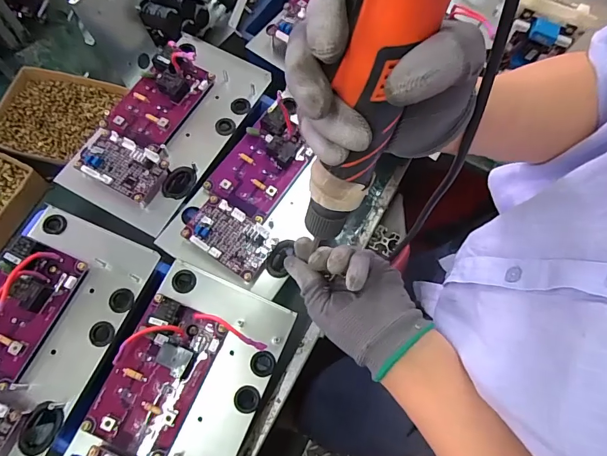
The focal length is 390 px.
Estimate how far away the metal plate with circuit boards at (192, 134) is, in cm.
47.6
